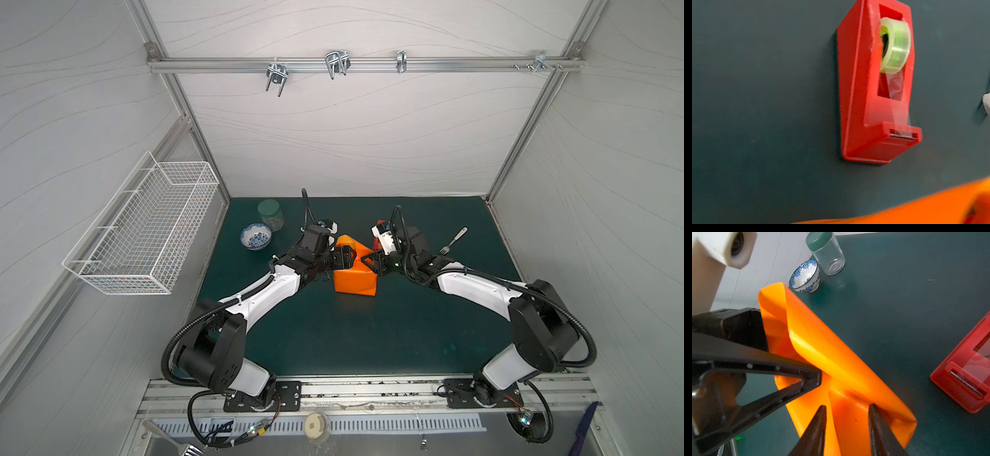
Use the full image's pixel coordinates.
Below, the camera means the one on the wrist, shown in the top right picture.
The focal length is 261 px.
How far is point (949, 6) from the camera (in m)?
0.442
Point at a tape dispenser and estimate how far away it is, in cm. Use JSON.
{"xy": [875, 86], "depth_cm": 24.4}
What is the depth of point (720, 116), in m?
0.225
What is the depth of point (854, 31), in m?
0.267
